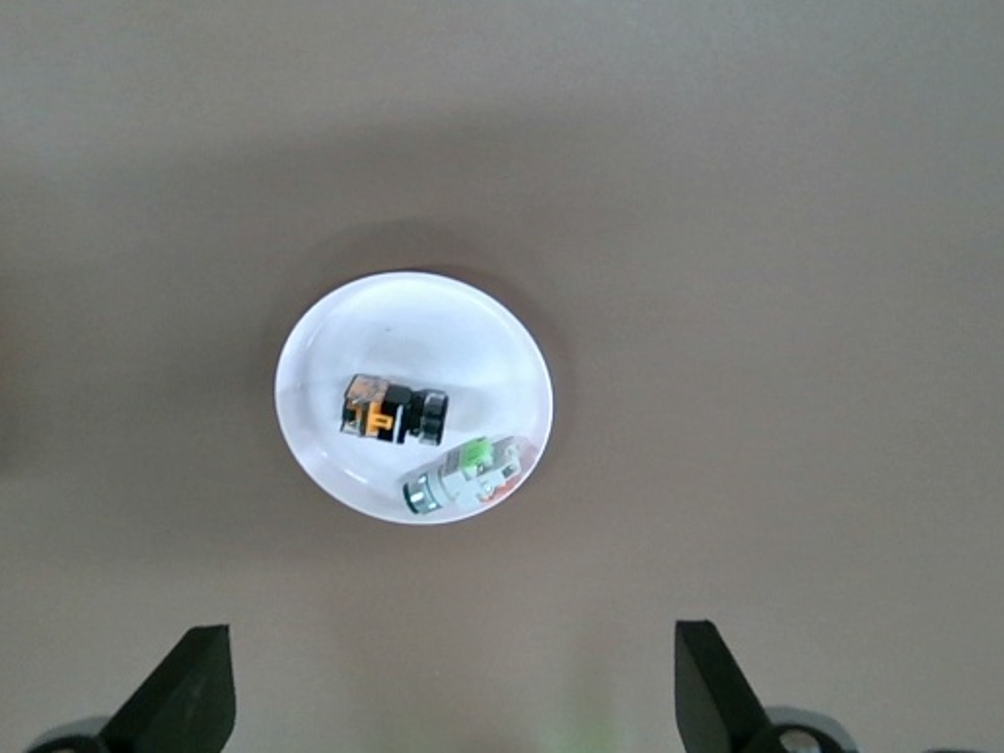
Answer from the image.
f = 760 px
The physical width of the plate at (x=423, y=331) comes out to 18.4 centimeters.
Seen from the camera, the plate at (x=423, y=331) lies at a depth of 49.6 centimeters.
